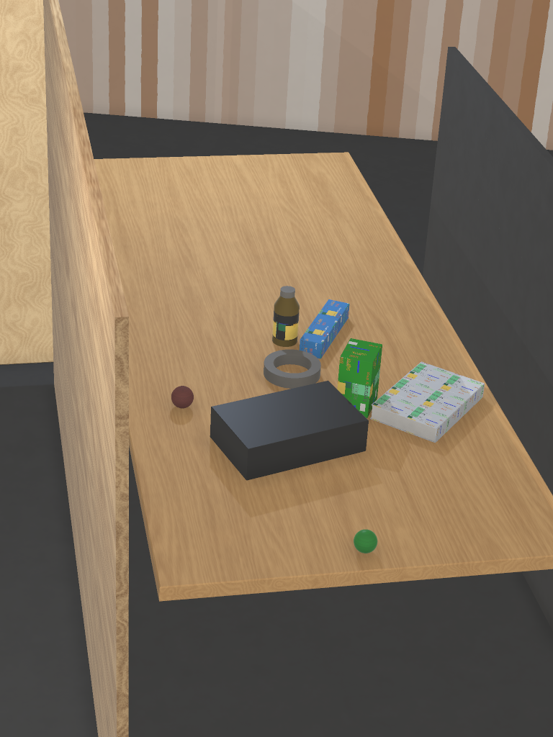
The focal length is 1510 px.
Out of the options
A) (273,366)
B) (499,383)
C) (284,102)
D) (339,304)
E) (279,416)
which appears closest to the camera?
(279,416)

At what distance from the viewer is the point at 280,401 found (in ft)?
9.123

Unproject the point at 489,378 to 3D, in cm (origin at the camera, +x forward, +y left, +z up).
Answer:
(374.4, -52.9, -2.4)

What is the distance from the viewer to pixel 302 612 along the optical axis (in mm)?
3421

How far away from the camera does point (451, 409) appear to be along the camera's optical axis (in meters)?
2.858

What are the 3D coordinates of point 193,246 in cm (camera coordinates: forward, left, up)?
(347.9, 19.2, 28.1)

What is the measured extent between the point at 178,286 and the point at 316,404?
64.9 centimetres

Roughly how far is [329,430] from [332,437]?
0.020 m

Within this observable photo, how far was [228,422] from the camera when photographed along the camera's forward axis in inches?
106.70

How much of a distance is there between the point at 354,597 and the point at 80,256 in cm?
113.5

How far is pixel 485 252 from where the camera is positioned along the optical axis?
372.6 cm

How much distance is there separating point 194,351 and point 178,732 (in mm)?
776

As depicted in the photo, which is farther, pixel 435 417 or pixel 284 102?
pixel 284 102

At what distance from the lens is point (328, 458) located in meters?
2.741

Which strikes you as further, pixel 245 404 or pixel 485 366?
pixel 485 366

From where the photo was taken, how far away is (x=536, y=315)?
340.4cm

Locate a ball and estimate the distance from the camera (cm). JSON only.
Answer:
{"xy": [365, 541], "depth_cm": 248.5}

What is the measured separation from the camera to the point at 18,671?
3.207m
